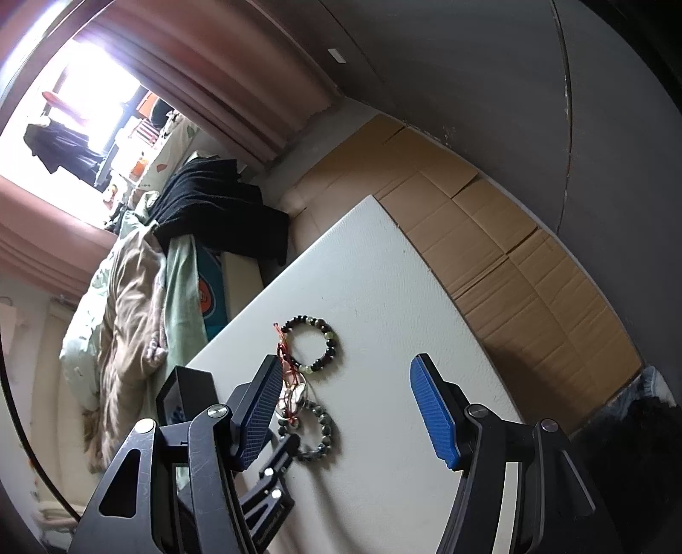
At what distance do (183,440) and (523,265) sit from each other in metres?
0.685

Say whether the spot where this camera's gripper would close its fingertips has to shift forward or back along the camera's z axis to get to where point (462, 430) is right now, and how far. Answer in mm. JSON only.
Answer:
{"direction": "back", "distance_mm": 59}

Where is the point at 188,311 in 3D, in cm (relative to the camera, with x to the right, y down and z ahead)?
(-36.6, 4.1, 53.5)

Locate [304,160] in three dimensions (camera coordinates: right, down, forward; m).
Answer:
(-0.211, -0.697, 1.242)

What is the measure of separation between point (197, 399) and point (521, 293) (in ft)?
2.173

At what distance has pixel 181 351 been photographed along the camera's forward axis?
456 mm

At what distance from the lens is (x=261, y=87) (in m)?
1.023

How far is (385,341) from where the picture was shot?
0.669 feet

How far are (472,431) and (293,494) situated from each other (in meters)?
0.222

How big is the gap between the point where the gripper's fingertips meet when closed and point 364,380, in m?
0.084

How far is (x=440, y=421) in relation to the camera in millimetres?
78

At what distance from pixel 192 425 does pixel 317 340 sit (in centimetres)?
18.0

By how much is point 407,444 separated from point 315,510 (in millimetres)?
119

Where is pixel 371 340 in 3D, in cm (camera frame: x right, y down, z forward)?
(2.2, 3.8, 21.2)

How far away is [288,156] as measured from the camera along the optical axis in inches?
53.74

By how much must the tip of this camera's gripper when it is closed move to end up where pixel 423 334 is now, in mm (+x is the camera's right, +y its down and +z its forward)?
(57, -6, 58)

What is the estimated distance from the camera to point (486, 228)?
61.5cm

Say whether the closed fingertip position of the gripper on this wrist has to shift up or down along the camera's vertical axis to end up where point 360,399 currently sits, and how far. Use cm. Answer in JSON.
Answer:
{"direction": "down", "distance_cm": 5.0}

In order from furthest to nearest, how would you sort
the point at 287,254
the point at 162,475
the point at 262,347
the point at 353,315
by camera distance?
the point at 287,254 > the point at 262,347 > the point at 353,315 > the point at 162,475

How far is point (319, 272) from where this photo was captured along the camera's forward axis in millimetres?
271

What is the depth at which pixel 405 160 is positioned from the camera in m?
0.858

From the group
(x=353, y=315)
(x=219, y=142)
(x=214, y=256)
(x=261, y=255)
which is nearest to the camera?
(x=353, y=315)

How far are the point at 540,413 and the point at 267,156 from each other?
1661 millimetres

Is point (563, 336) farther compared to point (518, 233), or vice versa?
point (518, 233)

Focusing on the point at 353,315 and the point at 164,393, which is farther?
the point at 164,393

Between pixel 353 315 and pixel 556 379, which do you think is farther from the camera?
pixel 556 379

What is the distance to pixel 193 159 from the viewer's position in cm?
100.7
